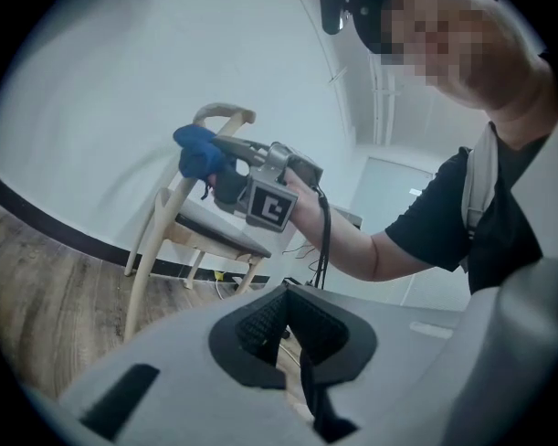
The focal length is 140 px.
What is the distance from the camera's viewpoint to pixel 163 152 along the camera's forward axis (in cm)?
43.1

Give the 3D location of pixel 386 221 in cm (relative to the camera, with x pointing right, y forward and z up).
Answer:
(142.4, 154.9, 1.4)

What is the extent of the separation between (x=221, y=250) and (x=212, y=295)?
565mm

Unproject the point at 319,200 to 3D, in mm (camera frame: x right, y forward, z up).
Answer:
(63, 209, 35)

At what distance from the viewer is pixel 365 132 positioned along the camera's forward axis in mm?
2167

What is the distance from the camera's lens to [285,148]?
0.639 ft

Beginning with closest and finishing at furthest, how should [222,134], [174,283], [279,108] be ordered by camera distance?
[222,134], [174,283], [279,108]

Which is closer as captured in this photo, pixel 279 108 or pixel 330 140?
pixel 279 108

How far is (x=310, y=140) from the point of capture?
110.7 centimetres

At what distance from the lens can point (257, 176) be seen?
0.504 feet

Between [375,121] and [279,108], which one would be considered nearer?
[279,108]

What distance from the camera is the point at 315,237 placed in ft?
0.717

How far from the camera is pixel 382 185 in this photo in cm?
172.8

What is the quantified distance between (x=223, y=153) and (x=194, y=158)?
4.7 centimetres

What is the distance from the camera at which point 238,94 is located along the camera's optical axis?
542mm

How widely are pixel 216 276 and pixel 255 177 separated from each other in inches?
35.97

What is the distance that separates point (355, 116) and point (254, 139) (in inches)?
88.04

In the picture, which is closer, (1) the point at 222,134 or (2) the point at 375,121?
(1) the point at 222,134

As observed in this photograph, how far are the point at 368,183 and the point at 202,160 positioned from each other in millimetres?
2275

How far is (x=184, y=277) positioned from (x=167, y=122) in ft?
2.532

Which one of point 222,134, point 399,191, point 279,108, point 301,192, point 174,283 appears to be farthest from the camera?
point 399,191

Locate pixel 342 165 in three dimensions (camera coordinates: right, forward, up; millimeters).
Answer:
(958, 1868, 858)

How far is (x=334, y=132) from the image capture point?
139.4 cm
